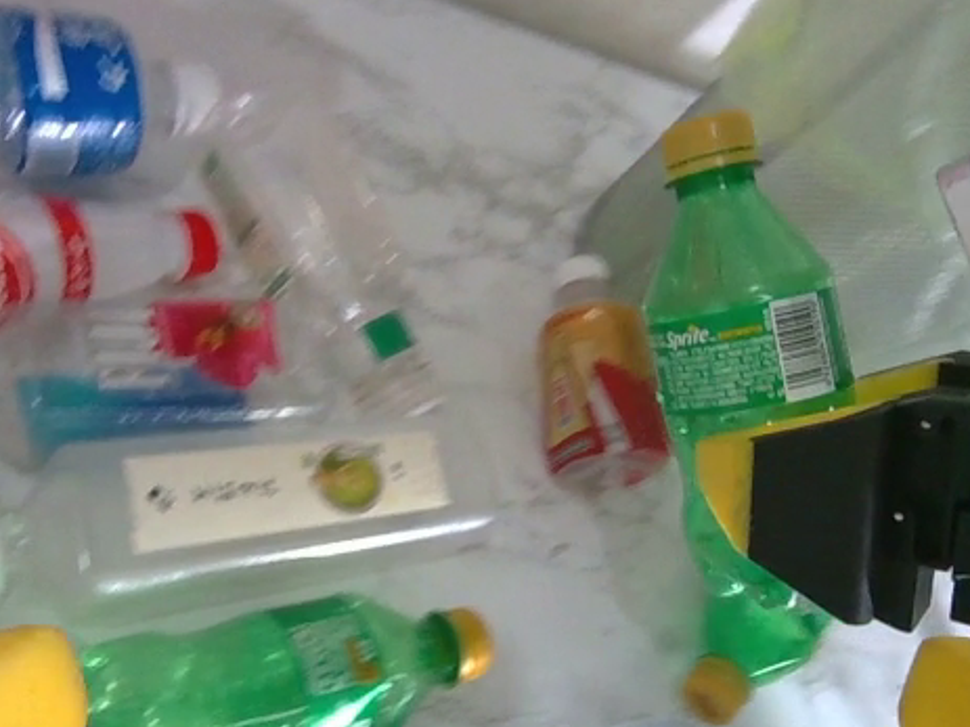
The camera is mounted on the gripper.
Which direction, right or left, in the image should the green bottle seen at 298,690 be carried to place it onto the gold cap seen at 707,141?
Right.
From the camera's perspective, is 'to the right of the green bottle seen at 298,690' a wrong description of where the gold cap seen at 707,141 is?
No.
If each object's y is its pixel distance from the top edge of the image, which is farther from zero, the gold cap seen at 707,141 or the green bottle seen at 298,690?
The green bottle.
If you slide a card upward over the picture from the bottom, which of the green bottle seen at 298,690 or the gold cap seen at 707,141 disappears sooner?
The green bottle.
